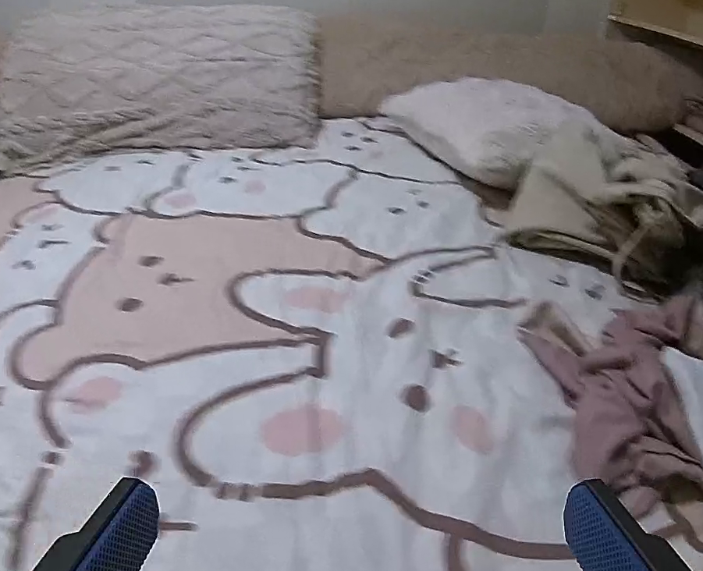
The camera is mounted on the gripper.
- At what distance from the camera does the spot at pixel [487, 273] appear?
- 52 cm
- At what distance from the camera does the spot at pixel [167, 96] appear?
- 82 cm
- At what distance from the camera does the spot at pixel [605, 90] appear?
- 104 cm
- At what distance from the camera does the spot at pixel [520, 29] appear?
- 125 cm
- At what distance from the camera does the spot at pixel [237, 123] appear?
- 83 cm
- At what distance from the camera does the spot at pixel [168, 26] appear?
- 85 cm
